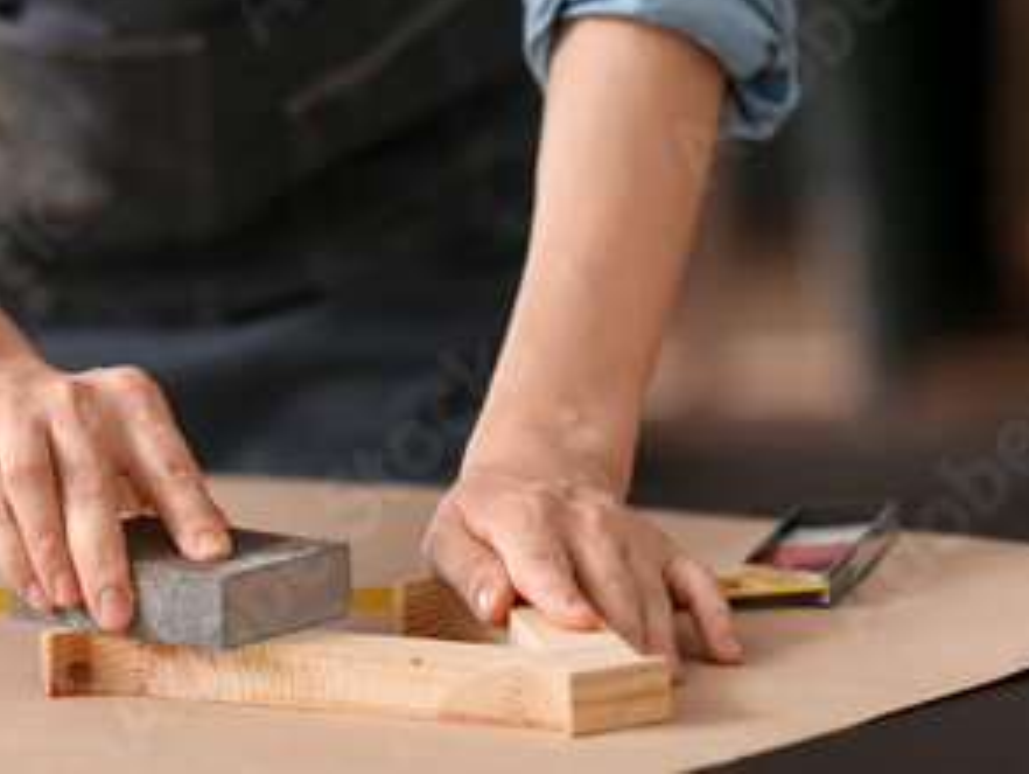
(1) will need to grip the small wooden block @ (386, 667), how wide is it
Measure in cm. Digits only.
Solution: 4.4
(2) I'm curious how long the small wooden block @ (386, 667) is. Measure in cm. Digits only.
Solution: 21.4
